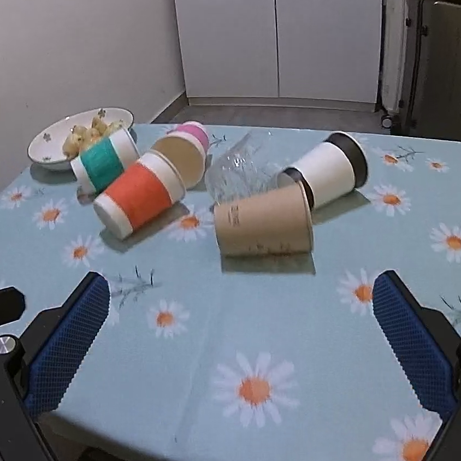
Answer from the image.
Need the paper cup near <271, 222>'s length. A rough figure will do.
9 cm.
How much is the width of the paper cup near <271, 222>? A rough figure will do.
6 cm.
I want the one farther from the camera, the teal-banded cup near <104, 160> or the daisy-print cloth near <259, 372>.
The teal-banded cup.
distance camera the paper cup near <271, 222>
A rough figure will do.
30 cm.
